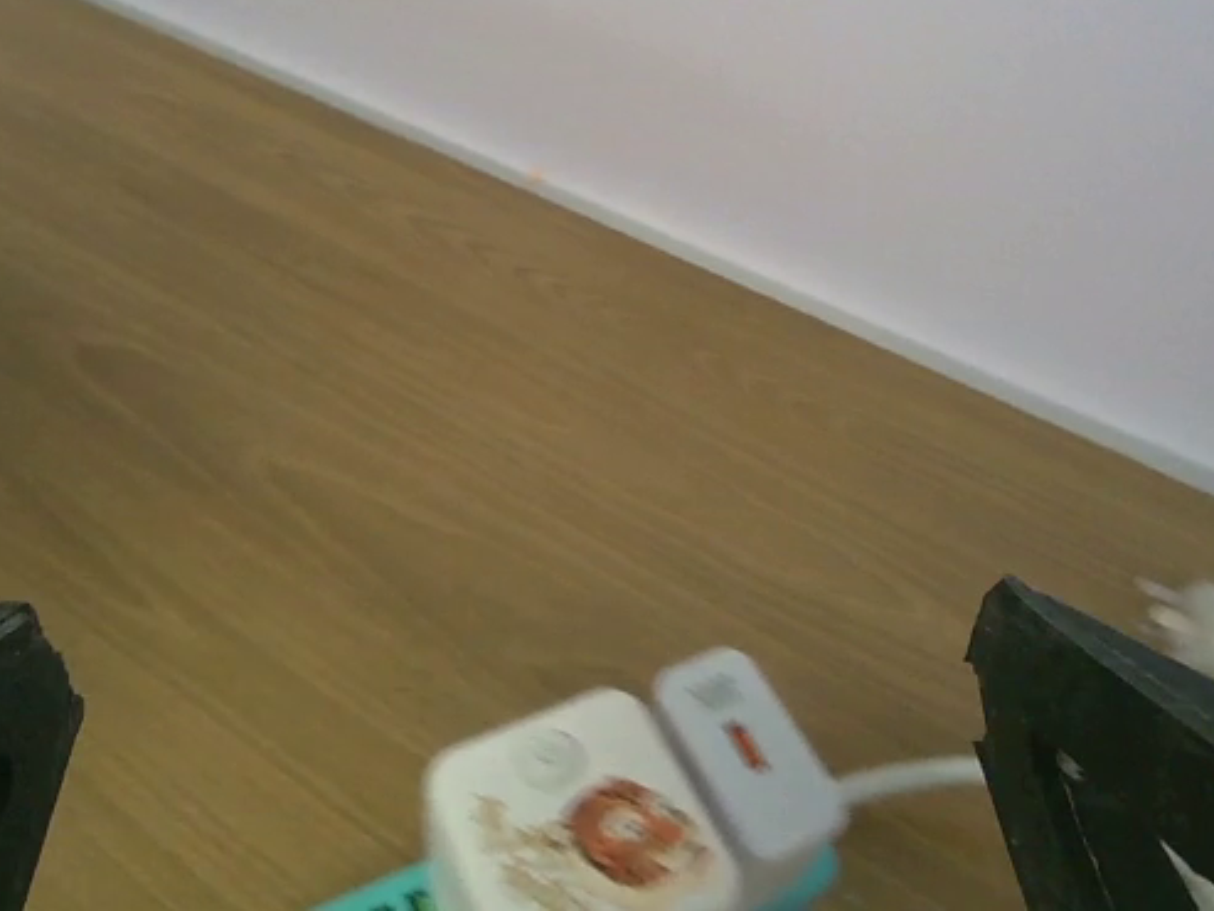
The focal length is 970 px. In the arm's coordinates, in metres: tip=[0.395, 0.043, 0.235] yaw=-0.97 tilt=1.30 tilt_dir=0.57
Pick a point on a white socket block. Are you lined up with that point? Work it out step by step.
White socket block: at (570, 801)
Where the gripper would land if lowered straight down: below the picture
Offset right in the picture ~ 0.025 m
Offset up in the picture ~ 0.039 m
Picture right, in the arm's axes = (cos(yaw), sin(yaw)) = (cos(-0.97), sin(-0.97)) = (0.565, -0.825)
Picture up, in the arm's axes = (-sin(yaw), cos(yaw)) = (0.825, 0.565)
Move = offset right * picture right + offset up * picture up = 0.025 * (0.565, -0.825) + 0.039 * (0.825, 0.565) = (0.046, 0.001) m
Target = tip + move = (0.395, 0.043) + (0.046, 0.001) = (0.441, 0.044) m
Length of the move = sqrt(0.046**2 + 0.001**2) = 0.046 m
Lined up (within 0.02 m)? 0.046 >= 0.02, so no
